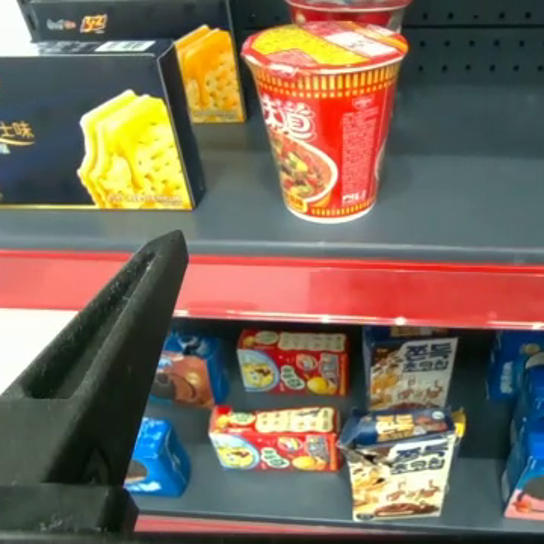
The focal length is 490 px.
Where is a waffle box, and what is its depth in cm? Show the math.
Position in the image: (59, 115)
Edges: (51, 43), (51, 207)
Size in pixels = 207 - 43 = 164 px
Actual size ≈ 10.7 cm
Distance from the camera = focal length × actual size / size in pixels = 490 × 10.7 / 164 = 32.0 cm
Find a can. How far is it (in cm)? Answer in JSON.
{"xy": [325, 65], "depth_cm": 25.3}
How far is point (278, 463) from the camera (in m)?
0.595
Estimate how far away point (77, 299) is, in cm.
33.1
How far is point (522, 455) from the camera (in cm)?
51.5
